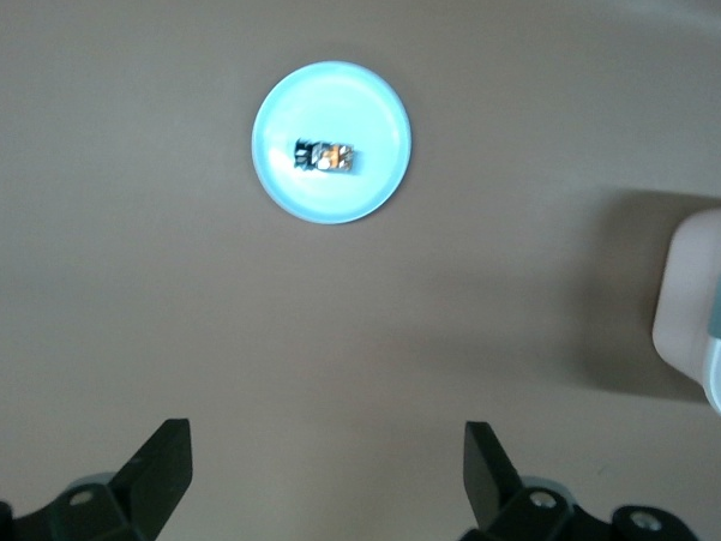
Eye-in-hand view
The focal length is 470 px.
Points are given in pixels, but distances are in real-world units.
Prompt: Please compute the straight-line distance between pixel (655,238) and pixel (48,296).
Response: around 774 mm

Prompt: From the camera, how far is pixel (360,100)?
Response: around 551 mm

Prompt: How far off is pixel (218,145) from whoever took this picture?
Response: around 569 mm

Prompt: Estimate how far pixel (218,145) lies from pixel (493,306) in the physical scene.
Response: around 396 mm

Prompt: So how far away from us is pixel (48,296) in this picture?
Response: around 598 mm

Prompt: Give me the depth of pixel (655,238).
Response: around 571 mm

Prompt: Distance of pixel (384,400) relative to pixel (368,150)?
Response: around 317 mm

